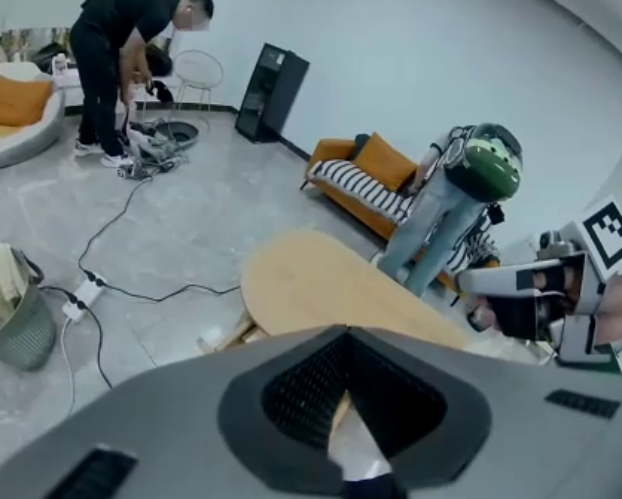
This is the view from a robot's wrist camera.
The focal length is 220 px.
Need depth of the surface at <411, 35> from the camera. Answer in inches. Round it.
Approximately 53 inches.
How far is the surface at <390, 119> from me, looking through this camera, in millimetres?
Around 1821 millimetres.
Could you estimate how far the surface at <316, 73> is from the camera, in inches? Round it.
Depth: 79 inches.
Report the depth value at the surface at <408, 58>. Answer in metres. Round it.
It's roughly 1.48 metres from the lens.
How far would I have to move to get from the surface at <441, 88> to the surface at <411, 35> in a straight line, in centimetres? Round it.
About 60 centimetres apart.
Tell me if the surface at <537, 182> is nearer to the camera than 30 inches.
Nope.
